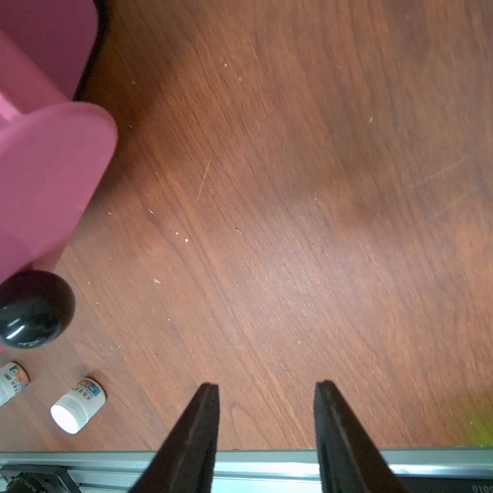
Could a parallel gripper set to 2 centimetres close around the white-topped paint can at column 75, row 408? no
